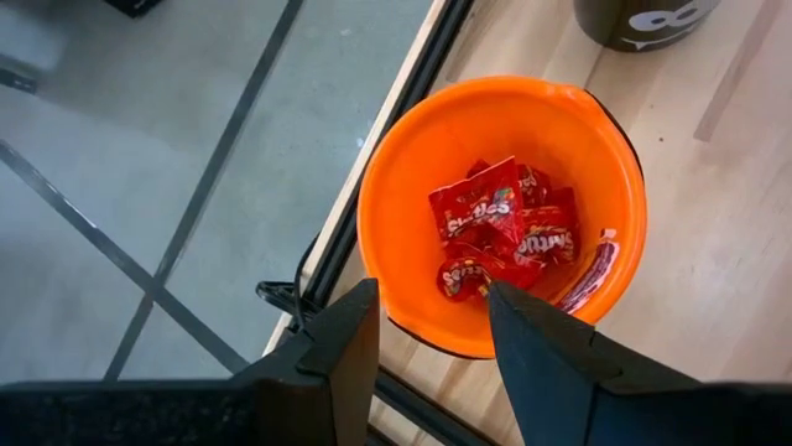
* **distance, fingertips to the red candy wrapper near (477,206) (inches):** 8
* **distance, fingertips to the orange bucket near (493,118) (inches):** 8
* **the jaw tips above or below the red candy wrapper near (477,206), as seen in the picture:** below
